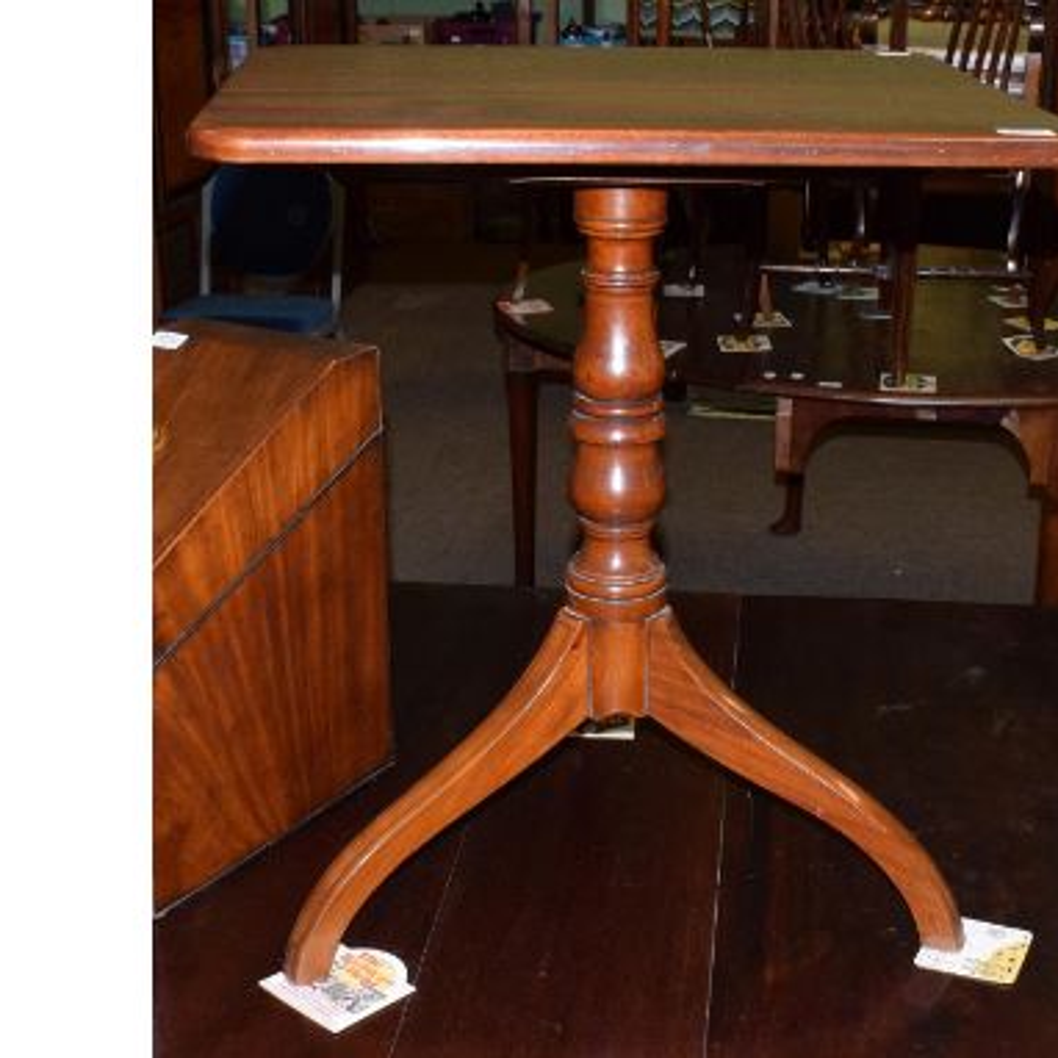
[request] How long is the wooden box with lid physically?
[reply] Around 1.2 feet long.
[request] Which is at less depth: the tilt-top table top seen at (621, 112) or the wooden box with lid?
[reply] the tilt-top table top
